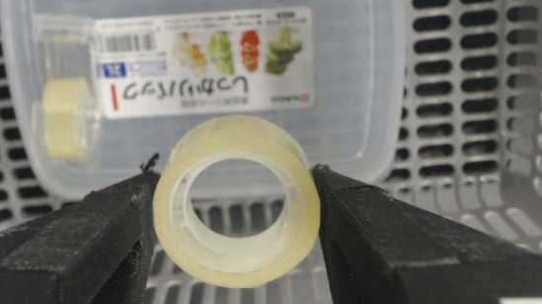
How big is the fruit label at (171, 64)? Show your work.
Actual size ≈ 11.6 cm
Edges: (95, 68), (312, 57)
Size in pixels = √((312 − 95)² + (68 − 57)²) = 217 px
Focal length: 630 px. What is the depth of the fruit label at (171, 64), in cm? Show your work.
Distance = focal length × actual size ÷ size in pixels = 630 × 11.6 ÷ 217 = 33.7 cm
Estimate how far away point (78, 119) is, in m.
0.31
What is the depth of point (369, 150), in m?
0.35
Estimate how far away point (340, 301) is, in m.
0.14
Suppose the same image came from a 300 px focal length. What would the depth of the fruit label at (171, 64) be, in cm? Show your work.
Distance = focal length × actual size ÷ size in pixels = 300 × 11.6 ÷ 217 = 16.0 cm
